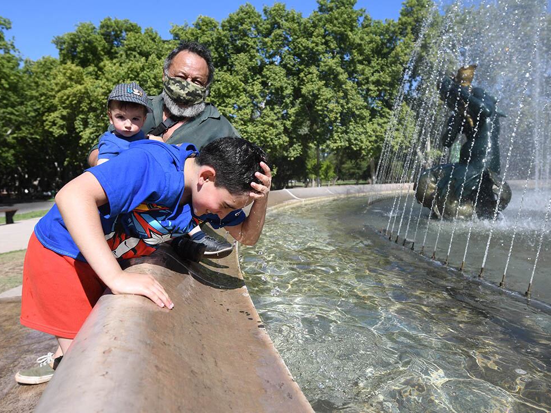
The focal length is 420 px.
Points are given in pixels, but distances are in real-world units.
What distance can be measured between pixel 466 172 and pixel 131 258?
30.6 ft

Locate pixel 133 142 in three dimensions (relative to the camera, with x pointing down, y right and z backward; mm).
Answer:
(-331, -737, -2190)

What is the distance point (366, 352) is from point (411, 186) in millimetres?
29474

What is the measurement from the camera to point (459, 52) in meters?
21.0

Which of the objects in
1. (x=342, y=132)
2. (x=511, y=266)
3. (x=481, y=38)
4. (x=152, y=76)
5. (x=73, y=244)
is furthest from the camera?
(x=342, y=132)

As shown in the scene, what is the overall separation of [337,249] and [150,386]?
551 centimetres

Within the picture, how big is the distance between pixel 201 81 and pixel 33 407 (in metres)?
2.33

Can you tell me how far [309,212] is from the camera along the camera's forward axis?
43.1 ft

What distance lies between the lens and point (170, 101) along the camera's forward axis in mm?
3218

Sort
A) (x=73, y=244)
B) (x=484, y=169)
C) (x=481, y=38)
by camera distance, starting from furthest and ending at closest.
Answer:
1. (x=481, y=38)
2. (x=484, y=169)
3. (x=73, y=244)

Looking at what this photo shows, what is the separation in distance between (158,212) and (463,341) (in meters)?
2.34

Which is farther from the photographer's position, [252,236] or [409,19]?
[409,19]

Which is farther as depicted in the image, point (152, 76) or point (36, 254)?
point (152, 76)

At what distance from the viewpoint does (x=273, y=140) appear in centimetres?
2695

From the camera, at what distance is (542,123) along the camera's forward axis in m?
20.7

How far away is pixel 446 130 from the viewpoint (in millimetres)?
11309

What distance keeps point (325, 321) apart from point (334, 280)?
1.31 m

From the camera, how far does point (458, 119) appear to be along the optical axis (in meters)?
10.7

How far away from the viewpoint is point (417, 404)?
2.18m

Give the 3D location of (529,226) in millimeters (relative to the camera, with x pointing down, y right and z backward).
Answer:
(461, 5774, -9358)

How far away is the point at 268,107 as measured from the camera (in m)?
27.3

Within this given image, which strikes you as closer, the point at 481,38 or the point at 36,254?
the point at 36,254

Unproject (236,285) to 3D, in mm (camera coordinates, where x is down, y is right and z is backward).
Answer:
(573, -280, -3022)
